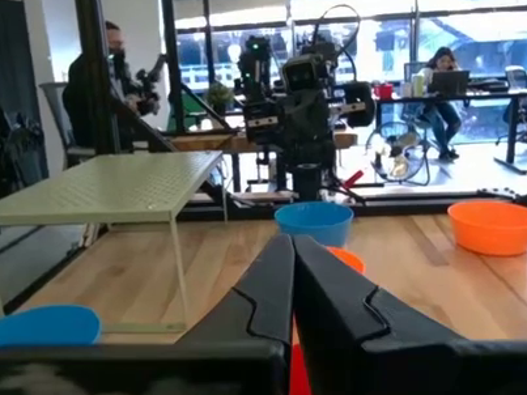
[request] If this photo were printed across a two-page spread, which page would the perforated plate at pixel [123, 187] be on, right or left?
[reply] left
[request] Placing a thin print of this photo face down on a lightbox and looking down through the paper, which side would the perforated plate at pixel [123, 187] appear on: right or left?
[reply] right
